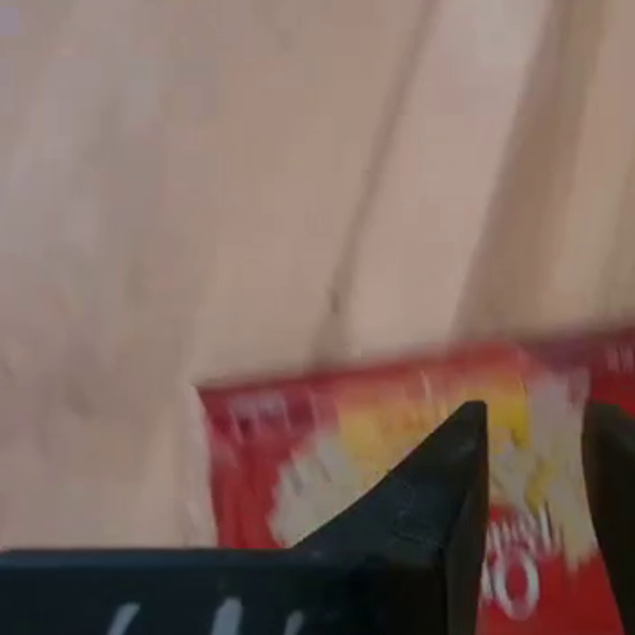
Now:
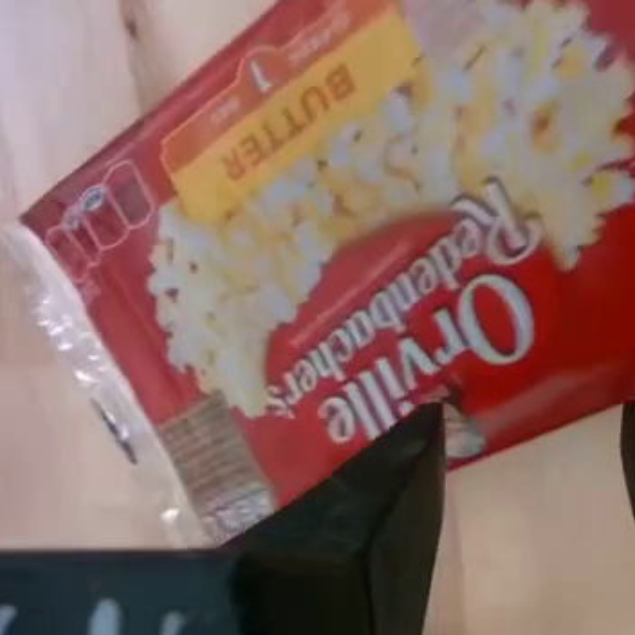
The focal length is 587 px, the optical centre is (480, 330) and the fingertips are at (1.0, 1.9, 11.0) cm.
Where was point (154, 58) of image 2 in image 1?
[342, 329]
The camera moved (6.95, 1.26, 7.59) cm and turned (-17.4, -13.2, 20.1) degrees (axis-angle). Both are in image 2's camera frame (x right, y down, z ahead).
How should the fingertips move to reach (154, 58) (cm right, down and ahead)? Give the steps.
Same point in image 1: (342, 329)
Lens distortion: small
Corrected for the turn = (342, 329) rotated by (17.4, 13.2, -20.1) degrees = (452, 176)
Parallax in x = 452 − 154 = 298 px
Pixels from centre = 452 − 480 = -28 px
Depth = (focal length × move right − pixels from centre × move ahead) / parallax = (587 × 6.95 − (-28) × 7.59) / 298 = (4079.65 − (-212.52)) / 298 = 4292.17 / 298 = 14.4 cm
Right of the camera ≈ -8.1 cm
Down from the camera ≈ -6.8 cm
Offset = (right, down, depth) − fingertips = (-8.1, -6.8, 14.4) − (1.0, 1.9, 11.0) = (-9.1, -8.7, 3.4) cm
Is that point where the fingertips would close? no
